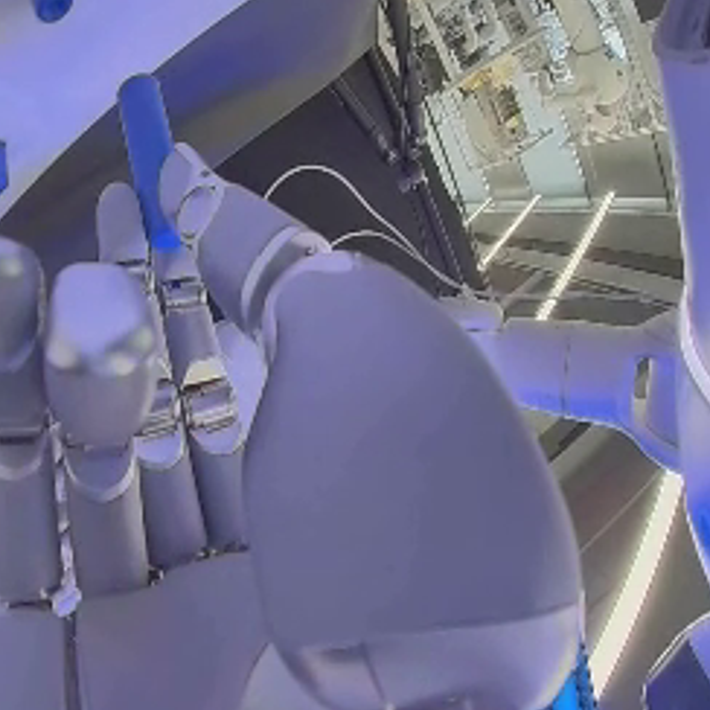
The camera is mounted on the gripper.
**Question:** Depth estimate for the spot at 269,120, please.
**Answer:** 0.545 meters.

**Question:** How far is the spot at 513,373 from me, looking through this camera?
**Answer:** 0.448 meters.

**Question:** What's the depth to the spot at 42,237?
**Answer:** 0.284 meters.

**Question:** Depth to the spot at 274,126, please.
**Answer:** 0.595 meters.

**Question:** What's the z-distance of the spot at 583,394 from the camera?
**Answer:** 0.404 meters.

